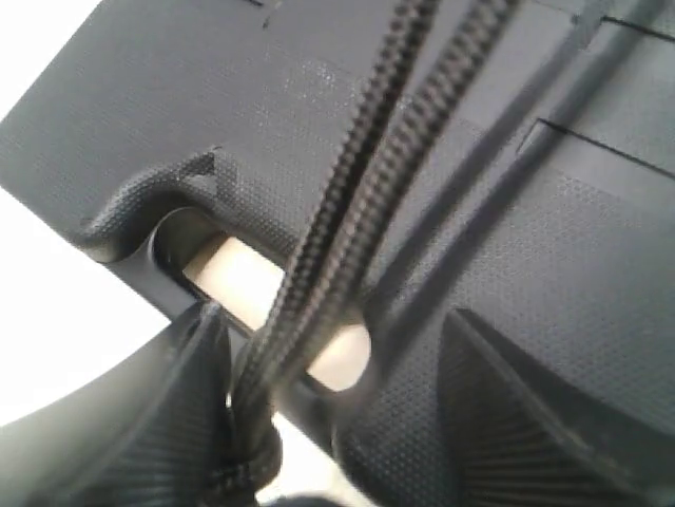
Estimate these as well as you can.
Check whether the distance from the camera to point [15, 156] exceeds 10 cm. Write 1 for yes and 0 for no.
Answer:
1
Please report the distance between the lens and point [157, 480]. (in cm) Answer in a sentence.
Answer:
The range from the camera to point [157, 480] is 7.9 cm.
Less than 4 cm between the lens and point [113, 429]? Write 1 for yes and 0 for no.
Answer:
0
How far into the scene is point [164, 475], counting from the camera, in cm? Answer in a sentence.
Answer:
The distance from the camera to point [164, 475] is 8.2 cm.
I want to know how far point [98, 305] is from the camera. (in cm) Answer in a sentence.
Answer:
The range from the camera to point [98, 305] is 24.1 cm.
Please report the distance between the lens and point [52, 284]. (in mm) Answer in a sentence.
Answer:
The z-distance from the camera to point [52, 284] is 252 mm.
